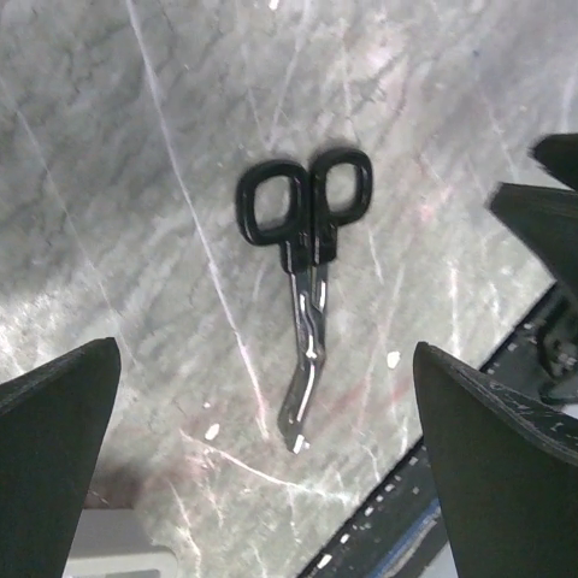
Question: Q: lateral offset of the scissors from the end effector's fingertips. Report lengths in centimeters. Answer in JSON. Positive means right.
Answer: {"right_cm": 1.2}

Question: What distance along the pointing axis separates the jaws from the scissors (centimeters)? Answer in JSON.
Answer: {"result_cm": 7.2}

